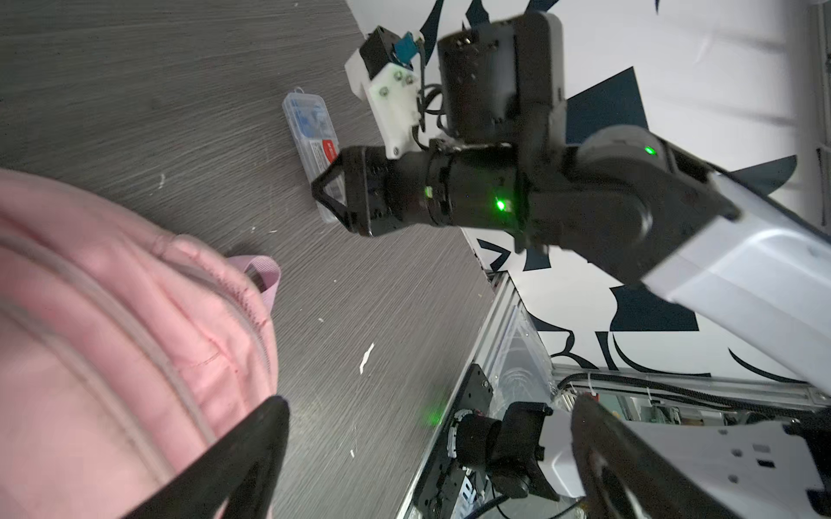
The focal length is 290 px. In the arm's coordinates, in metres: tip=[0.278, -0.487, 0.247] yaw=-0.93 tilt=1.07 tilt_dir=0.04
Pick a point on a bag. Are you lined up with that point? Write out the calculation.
Bag: at (140, 348)
Spot straight below the gripper: (250, 387)
Gap right in the image: about -0.062 m
Gap up in the image: about 0.022 m
Image right, in the arm's axes = (cos(yaw), sin(yaw)) = (cos(-0.93), sin(-0.93)) = (0.598, -0.802)
Image up, in the arm's axes = (-sin(yaw), cos(yaw)) = (0.802, 0.598)
Move = gap right * image right + gap up * image up = -0.062 * (0.598, -0.802) + 0.022 * (0.802, 0.598) = (-0.019, 0.063) m
Goal = tip + move = (0.278, -0.487) + (-0.019, 0.063) = (0.259, -0.424) m
Length of the move = sqrt((-0.019)^2 + 0.063^2) = 0.066 m
Lined up (within 0.02 m)? 0.066 >= 0.02, so no
